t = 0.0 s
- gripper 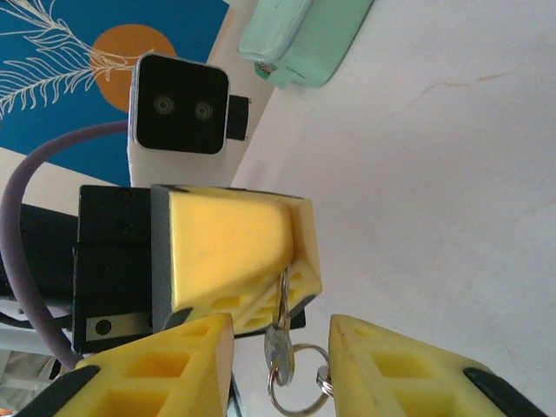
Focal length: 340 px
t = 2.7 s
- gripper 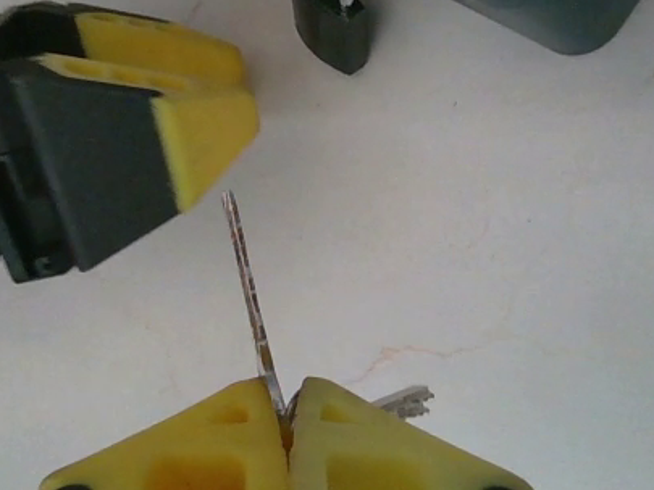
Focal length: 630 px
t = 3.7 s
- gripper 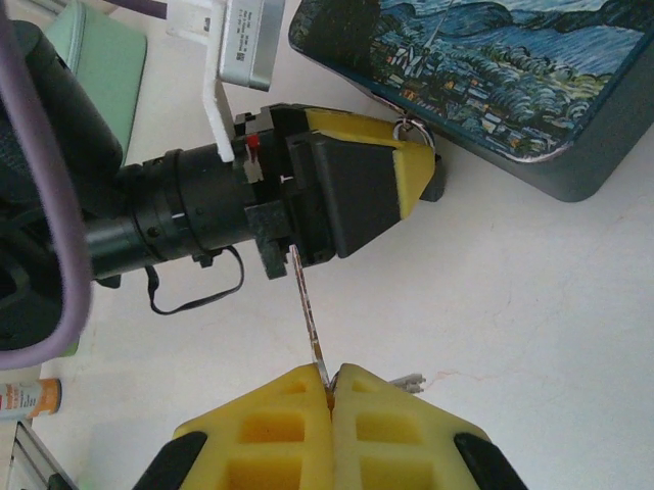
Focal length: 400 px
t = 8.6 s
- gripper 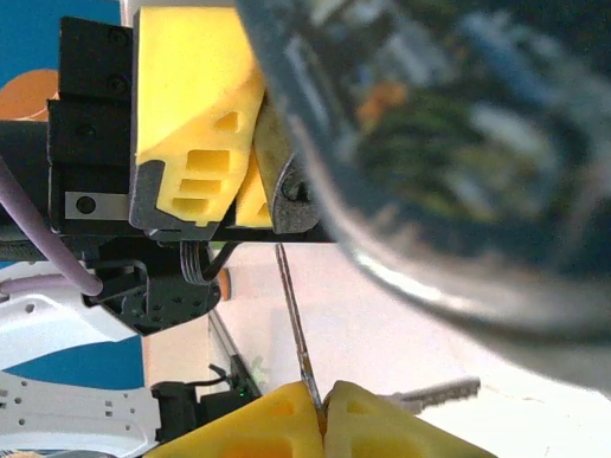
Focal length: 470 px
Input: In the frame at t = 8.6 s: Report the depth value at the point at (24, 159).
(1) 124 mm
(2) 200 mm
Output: 2
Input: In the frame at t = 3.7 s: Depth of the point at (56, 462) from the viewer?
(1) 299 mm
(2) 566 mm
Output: 2
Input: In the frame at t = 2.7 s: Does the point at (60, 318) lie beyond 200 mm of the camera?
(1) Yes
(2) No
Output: 1
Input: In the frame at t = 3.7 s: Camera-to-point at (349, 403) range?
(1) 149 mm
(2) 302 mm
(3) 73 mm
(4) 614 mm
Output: 3
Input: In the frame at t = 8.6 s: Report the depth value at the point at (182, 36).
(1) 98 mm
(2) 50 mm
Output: 1
